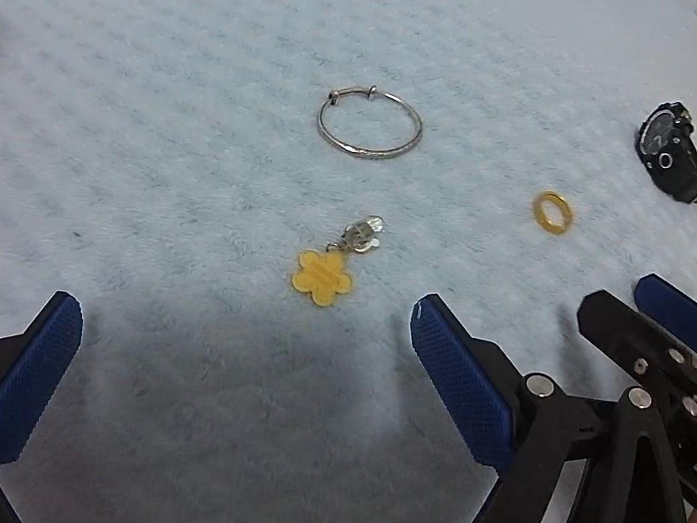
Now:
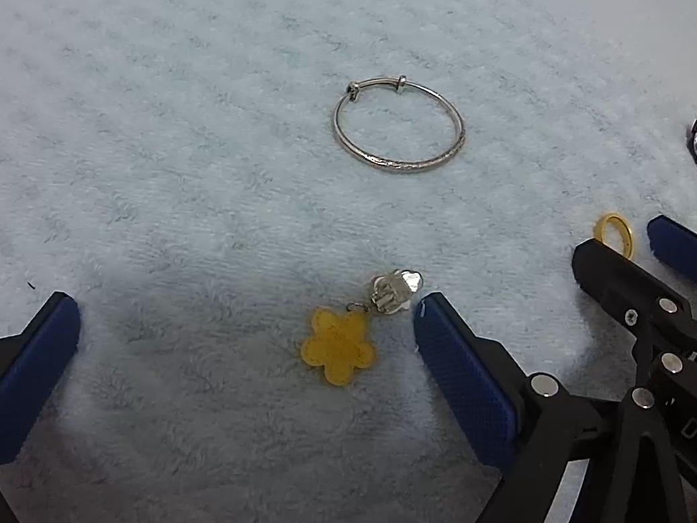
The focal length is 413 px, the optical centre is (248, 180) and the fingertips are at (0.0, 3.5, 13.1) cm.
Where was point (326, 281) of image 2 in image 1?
[311, 230]
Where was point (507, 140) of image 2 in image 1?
[459, 136]
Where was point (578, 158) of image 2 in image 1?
[520, 151]
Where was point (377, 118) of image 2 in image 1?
[353, 118]
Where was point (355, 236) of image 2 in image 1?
[335, 200]
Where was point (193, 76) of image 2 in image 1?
[207, 83]
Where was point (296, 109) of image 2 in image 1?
[289, 110]
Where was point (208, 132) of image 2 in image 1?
[222, 126]
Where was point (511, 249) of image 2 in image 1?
[460, 215]
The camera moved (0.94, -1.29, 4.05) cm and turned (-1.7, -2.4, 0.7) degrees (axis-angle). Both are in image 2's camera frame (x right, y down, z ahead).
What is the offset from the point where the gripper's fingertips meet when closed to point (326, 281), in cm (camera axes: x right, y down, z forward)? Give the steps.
In image 1: (311, 230)
Lens distortion: small
Corrected for the turn = (311, 230) rotated by (1.7, 2.4, -0.7) degrees = (329, 217)
Disparity in y = 217 − 281 = -64 px
Pixels from centre = 217 − 180 = 37 px
Depth = (focal length × move down − pixels from centre × move ahead) ÷ disparity = (413 × (-1.29) − 37 × 4.05) ÷ (-64) = (-532.77 − 149.85) ÷ (-64) = -682.62 ÷ (-64) = 10.7 cm
Right of the camera = (x − centre x) × depth ÷ focal length = (326 − 248) × 10.7 ÷ 413 = 2.0 cm
Down from the camera = (y − centre y) × depth ÷ focal length = (281 − 180) × 10.7 ÷ 413 = 2.6 cm
From the fingertips = (right, down, depth) − fingertips = (2.0, 2.6, 10.7) − (0.0, 3.5, 13.1) = (2.0, -0.9, -2.4) cm
If I closed now, would that point be between the fingertips? maybe
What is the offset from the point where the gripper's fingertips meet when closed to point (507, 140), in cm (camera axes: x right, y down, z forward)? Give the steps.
In image 1: (459, 136)
Lens distortion: too large to triangulate
Depth ≈ 13.9 cm
Right of the camera ≈ 10.2 cm
Down from the camera ≈ -1.5 cm
From the fingertips = (right, down, depth) − fingertips = (10.2, -1.5, 13.9) − (0.0, 3.5, 13.1) = (10.2, -5.0, 0.8) cm
If I closed now, would that point be between the fingertips? no
